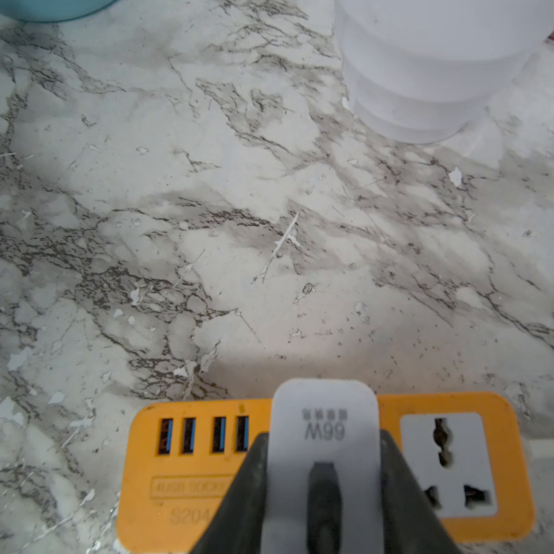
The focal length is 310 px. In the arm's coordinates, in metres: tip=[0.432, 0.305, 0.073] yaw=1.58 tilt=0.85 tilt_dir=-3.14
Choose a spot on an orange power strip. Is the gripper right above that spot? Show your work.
Orange power strip: pixel (190, 441)
Going straight down, the gripper lands at: (316, 452)
Offset right in the image ≈ -0.052 m
Offset up in the image ≈ -0.001 m
Image right, in the arm's axes = (cos(yaw), sin(yaw)) = (cos(1.58), sin(1.58)) = (-0.009, 1.000)
Image up, in the arm's axes = (-sin(yaw), cos(yaw)) = (-1.000, -0.009)
Move = offset right × image right + offset up × image up = -0.052 × (-0.009, 1.000) + (-0.001) × (-1.000, -0.009) = (0.001, -0.052) m
Goal = tip + move = (0.432, 0.305) + (0.001, -0.052) = (0.433, 0.253) m
Length of the move = √(0.001² + (-0.052)²) = 0.052 m
Lined up (within 0.02 m)? 0.052 ≥ 0.02, so no
